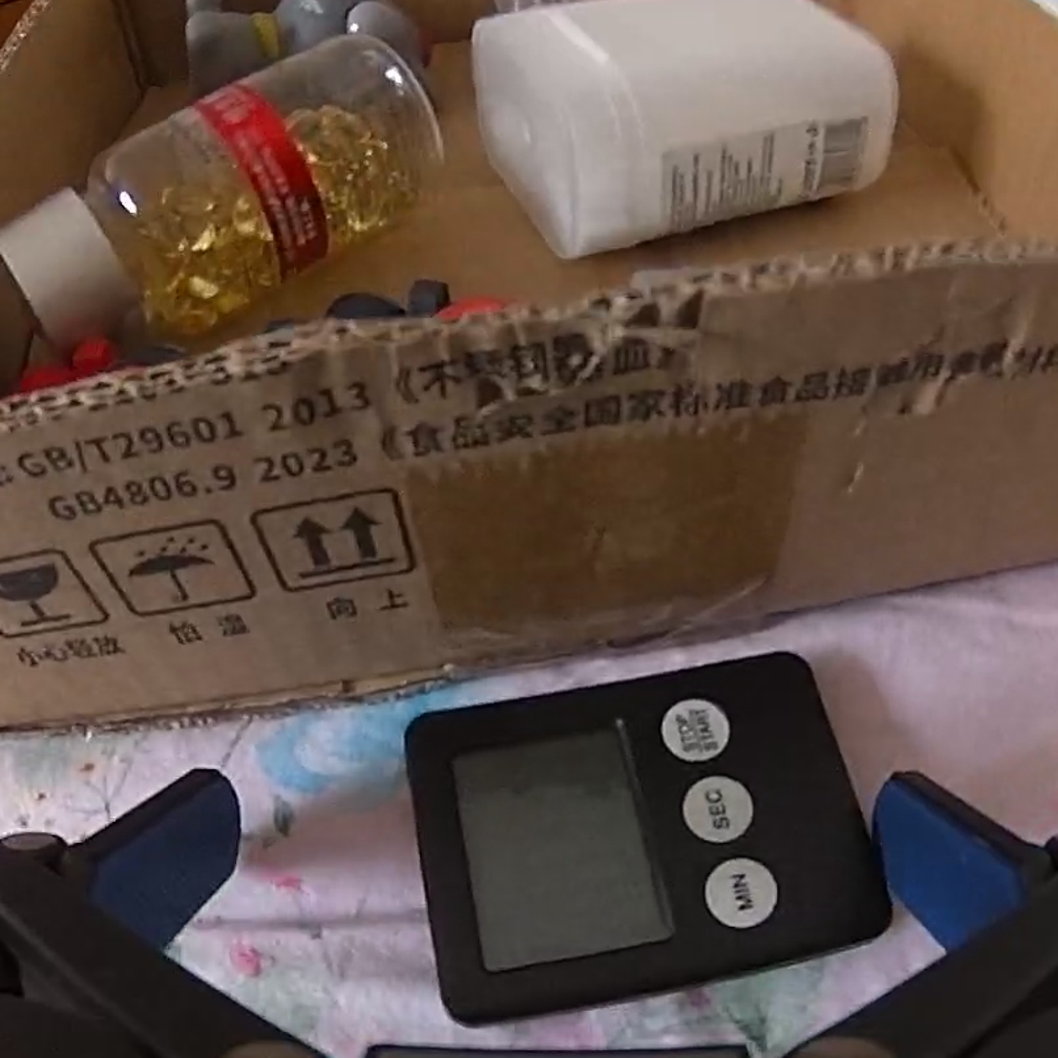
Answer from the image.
For the black digital timer, the width is 6.8 cm.
The camera is separated from the white bottle near (687, 114) by 18.6 cm.
Between the grey toy and the open cardboard box, the one closer to the camera is the open cardboard box.
The photo places the capsule bottle near (253, 193) at a depth of 17.5 cm.
The distance from the black digital timer near (641, 836) to the capsule bottle near (253, 193) is 13.7 cm.
